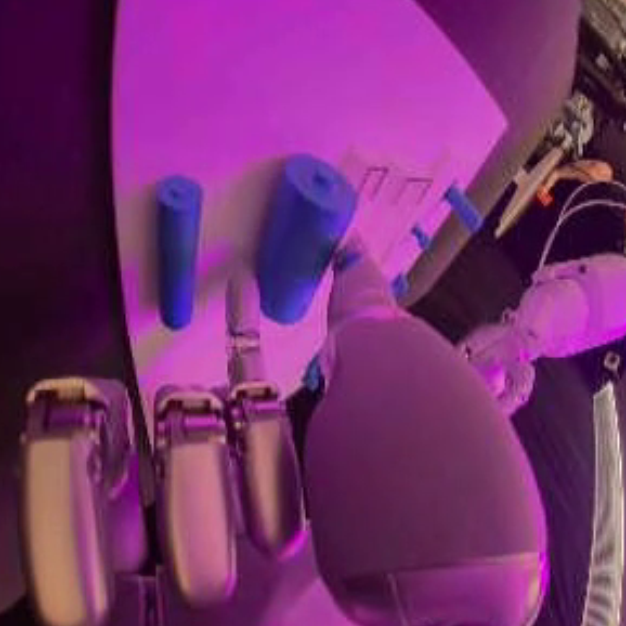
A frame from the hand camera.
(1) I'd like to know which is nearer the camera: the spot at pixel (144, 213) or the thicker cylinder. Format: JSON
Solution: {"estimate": "spot at pixel (144, 213)"}
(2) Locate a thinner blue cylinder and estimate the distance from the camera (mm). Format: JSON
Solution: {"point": [180, 248], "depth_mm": 85}
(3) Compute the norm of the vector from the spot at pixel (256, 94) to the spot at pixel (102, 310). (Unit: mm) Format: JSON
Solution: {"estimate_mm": 87}
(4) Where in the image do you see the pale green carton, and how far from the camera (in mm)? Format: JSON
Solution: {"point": null, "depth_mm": null}
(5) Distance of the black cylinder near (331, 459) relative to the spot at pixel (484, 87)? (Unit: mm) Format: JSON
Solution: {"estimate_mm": null}
